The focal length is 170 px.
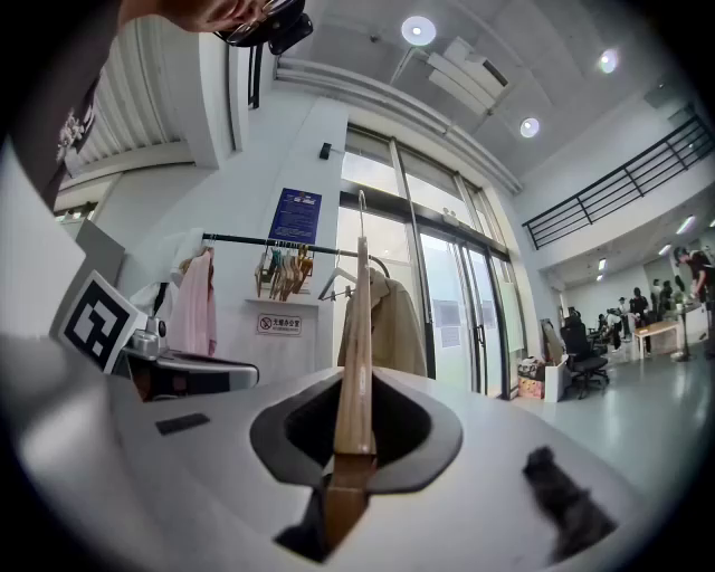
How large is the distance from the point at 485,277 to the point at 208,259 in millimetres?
2965

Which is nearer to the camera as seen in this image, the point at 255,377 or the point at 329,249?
the point at 255,377

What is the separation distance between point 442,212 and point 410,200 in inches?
22.82

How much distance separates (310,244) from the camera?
1069 millimetres

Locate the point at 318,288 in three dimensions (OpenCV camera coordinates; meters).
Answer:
(-0.247, 0.024, 1.011)

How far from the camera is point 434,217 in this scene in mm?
2019

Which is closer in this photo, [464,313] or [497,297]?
[464,313]

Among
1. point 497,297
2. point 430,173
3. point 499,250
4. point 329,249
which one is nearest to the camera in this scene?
point 329,249

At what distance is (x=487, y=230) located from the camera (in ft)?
9.141

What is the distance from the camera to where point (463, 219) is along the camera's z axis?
8.582ft

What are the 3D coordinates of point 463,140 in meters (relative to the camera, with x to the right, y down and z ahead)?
(2.097, -2.932, 2.469)

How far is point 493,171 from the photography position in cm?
281.7

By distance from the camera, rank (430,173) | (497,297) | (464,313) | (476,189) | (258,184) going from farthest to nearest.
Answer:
(476,189), (430,173), (497,297), (464,313), (258,184)

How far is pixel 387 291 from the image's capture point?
2.118 ft

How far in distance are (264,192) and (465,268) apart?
7.756 feet

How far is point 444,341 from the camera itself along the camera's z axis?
160.0 centimetres

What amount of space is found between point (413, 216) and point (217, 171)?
2046 millimetres

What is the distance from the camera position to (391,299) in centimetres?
62.3

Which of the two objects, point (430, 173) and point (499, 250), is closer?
point (499, 250)

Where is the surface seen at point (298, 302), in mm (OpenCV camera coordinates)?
(-354, 101, 951)

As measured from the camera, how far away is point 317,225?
3.767 feet

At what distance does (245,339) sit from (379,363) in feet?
2.460

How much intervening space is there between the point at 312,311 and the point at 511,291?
322.0 cm
